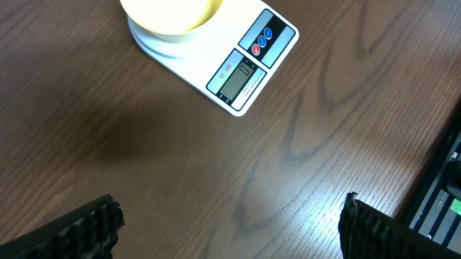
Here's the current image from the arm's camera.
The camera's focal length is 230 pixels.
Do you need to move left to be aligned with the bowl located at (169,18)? Yes.
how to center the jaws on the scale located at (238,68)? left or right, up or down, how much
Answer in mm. Right: 7 mm; up: 8 mm.
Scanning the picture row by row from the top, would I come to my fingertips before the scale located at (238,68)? No.
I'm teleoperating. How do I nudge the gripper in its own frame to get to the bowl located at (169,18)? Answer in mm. Left: 79 mm; up: 69 mm; forward: 253 mm.
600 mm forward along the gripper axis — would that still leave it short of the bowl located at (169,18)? No.
